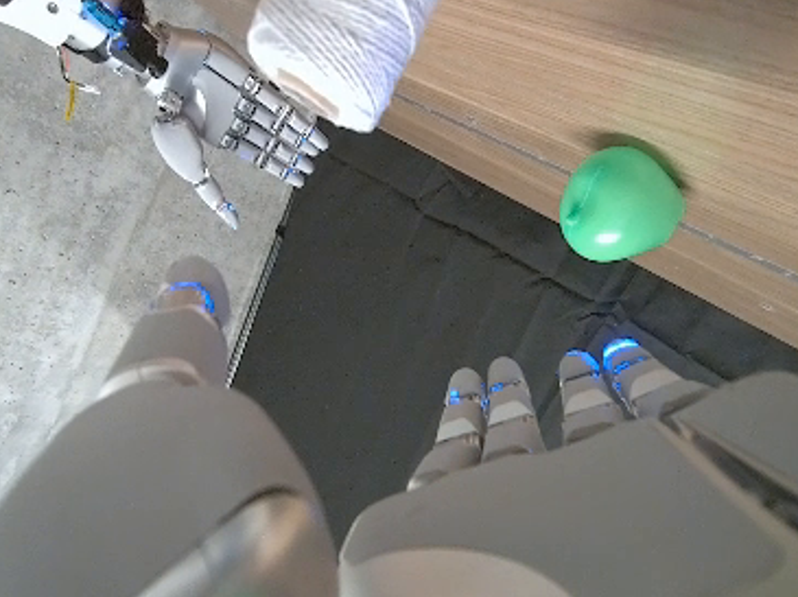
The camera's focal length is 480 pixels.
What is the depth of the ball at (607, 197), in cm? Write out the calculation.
Physical size ≈ 7.2 cm
Edge pixels: (577, 167), (656, 246)
Size in pixels = sqrt((656 - 577)^2 + (246 - 167)^2) = 112 px
Depth = focal length * physical size / size in pixels = 480 * 7.2 / 112 = 30.9 cm
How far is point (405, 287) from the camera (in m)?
1.001
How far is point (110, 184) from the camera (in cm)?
92.6
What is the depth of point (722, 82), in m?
0.212
